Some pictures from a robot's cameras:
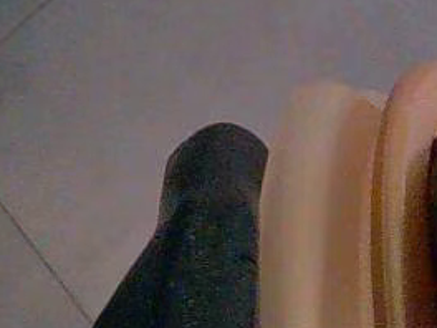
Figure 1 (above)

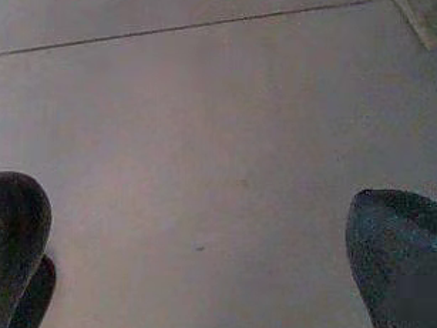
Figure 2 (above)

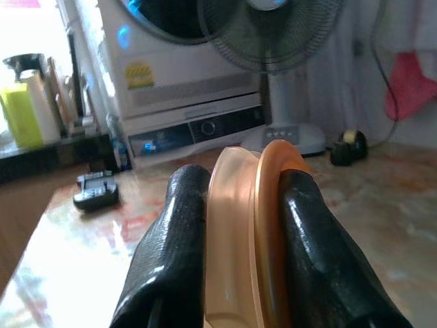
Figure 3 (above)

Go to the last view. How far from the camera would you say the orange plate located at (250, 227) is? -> About 7.8 cm.
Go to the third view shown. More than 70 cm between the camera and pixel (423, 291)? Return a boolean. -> False
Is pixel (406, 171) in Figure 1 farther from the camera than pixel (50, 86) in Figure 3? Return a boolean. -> False
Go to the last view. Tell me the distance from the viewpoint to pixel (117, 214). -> About 57.6 cm.
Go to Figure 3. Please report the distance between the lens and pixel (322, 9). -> About 66.8 cm.
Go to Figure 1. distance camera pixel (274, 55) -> About 68.6 cm.
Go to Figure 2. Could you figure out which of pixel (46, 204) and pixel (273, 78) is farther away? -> Pixel (273, 78).
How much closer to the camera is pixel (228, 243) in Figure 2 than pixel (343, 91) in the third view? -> 19.8 cm.
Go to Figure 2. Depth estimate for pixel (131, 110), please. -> About 63.1 cm.
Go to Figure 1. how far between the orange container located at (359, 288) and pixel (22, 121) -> About 71.3 cm.
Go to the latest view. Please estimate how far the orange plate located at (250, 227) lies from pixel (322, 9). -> About 74.4 cm.
